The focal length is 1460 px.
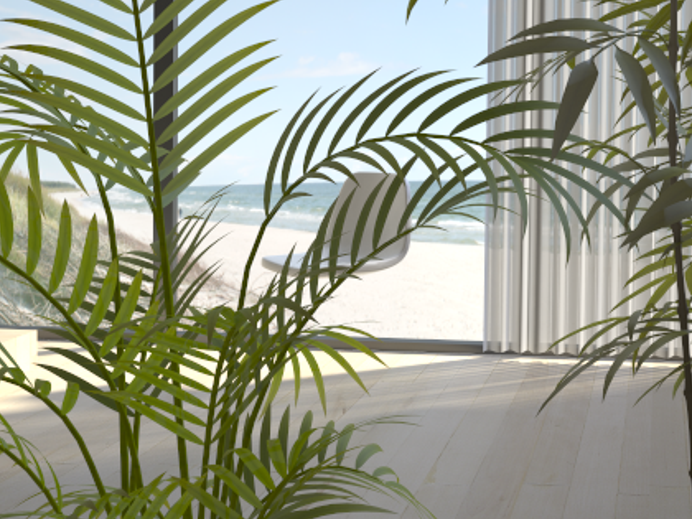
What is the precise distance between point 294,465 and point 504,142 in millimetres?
3703

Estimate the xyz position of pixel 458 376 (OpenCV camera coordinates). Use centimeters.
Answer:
(38, 39, 491)

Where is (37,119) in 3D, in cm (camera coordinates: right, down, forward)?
(-312, -143, 1517)

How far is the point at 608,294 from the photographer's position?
16.7 feet

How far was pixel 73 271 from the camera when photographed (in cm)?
1546

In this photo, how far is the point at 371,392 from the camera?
183 inches

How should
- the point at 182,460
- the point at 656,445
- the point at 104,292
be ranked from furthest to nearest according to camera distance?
the point at 656,445 > the point at 182,460 > the point at 104,292

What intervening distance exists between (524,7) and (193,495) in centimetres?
379

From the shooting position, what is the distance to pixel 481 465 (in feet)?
12.2

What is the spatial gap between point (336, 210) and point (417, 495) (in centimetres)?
184

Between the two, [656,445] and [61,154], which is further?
[656,445]

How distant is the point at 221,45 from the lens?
1553cm

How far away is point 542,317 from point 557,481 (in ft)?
5.46

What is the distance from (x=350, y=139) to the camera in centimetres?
1568

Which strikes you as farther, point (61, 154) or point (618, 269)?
point (618, 269)

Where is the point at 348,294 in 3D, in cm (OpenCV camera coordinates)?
(4, 37, 1586)

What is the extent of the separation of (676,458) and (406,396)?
3.50 ft

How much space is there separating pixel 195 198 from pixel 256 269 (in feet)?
3.26

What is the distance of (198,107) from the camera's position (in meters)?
1.54

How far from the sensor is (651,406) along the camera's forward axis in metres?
4.42

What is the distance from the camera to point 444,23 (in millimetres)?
15457

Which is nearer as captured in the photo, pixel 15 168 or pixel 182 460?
pixel 182 460

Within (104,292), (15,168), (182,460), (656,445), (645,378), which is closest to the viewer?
(104,292)
